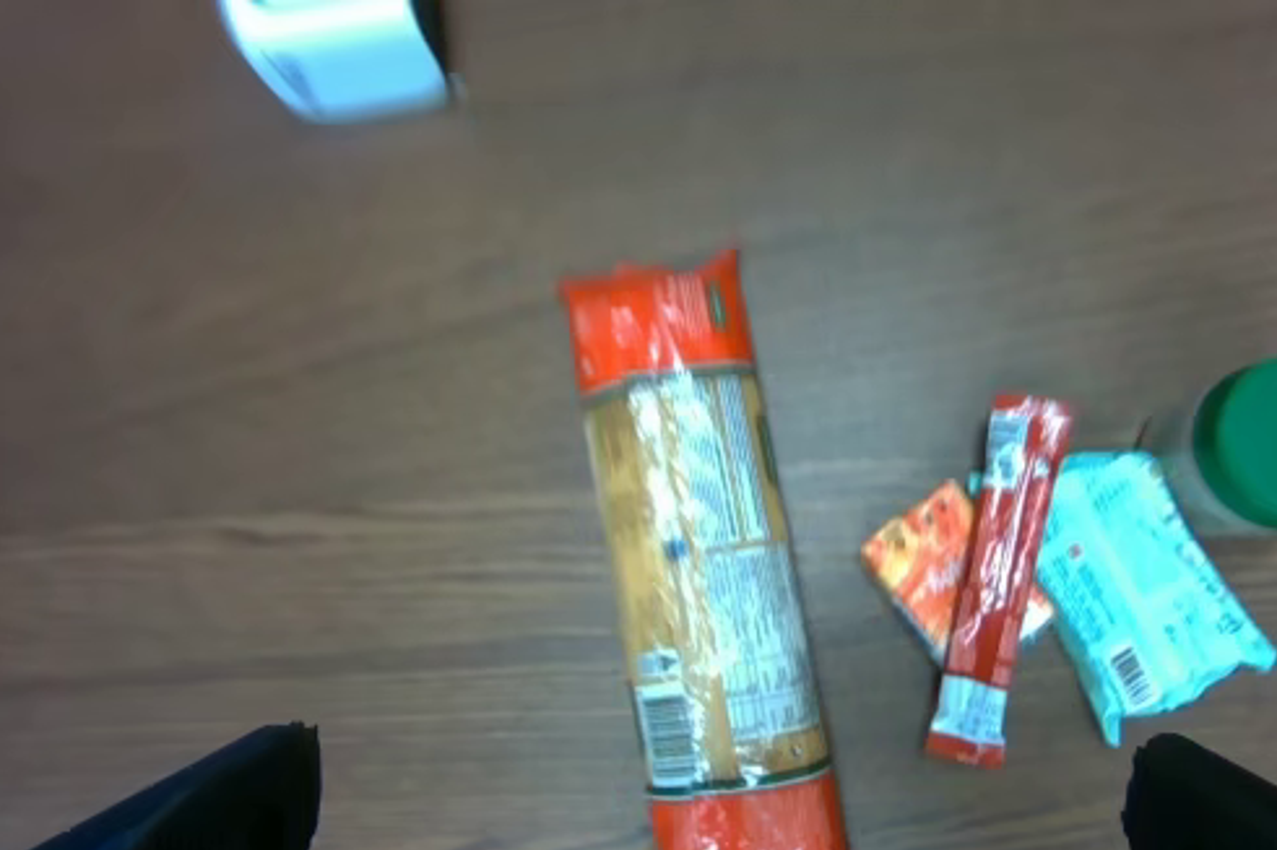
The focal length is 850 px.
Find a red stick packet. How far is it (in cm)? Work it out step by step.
Pixel: (1028, 437)
Edge pixels: (962, 760), (1035, 398)
Size in pixels = sqrt((1035 - 962)^2 + (760 - 398)^2) = 369 px
True size: about 15.8 cm
Distance = focal length * true size / size in pixels = 850 * 15.8 / 369 = 36.4 cm
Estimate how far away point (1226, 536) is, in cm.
38.4
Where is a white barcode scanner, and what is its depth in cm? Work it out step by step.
Pixel: (347, 53)
Edge pixels: (248, 61), (440, 61)
Size in pixels = 440 - 248 = 192 px
True size: about 9.2 cm
Distance = focal length * true size / size in pixels = 850 * 9.2 / 192 = 40.7 cm
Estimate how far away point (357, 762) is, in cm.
40.7
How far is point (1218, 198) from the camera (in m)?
0.408
